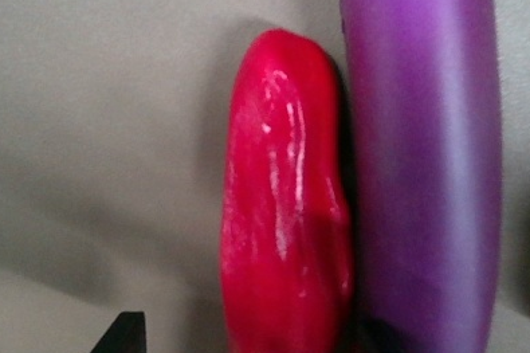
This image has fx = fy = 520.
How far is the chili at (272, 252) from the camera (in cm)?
13.9
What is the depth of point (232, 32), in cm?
14.7
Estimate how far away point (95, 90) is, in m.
0.152
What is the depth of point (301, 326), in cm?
13.6
